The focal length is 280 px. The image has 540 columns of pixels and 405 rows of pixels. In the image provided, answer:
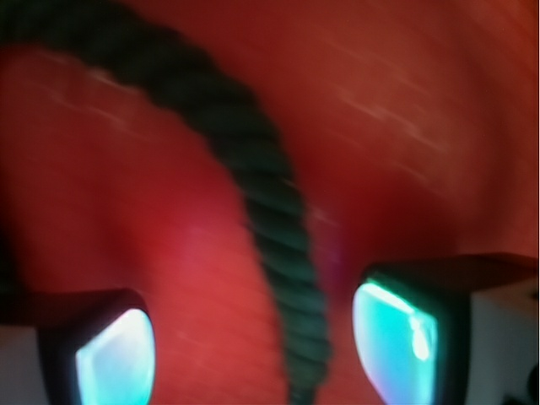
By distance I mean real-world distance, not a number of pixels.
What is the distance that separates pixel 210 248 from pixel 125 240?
22mm

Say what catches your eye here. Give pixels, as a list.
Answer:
- rope (270,211)

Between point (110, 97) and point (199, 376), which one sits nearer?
point (110, 97)

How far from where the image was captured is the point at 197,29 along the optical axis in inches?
2.17

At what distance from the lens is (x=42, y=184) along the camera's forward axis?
0.07m

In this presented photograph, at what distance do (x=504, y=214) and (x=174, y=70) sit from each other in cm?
8.4

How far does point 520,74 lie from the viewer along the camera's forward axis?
0.176 feet

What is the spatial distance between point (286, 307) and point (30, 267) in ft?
0.24

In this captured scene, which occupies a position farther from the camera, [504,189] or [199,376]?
[199,376]

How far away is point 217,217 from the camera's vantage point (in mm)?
68

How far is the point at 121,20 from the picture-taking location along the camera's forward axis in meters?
0.05

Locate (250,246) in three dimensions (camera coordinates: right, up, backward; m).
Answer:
(-0.002, -0.010, -0.070)

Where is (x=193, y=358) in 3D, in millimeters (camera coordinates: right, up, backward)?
(-19, -46, -82)

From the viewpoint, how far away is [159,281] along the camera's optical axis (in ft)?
0.24

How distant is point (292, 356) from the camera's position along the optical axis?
0.257 feet

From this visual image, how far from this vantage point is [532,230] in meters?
0.07

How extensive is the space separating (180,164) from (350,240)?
45mm
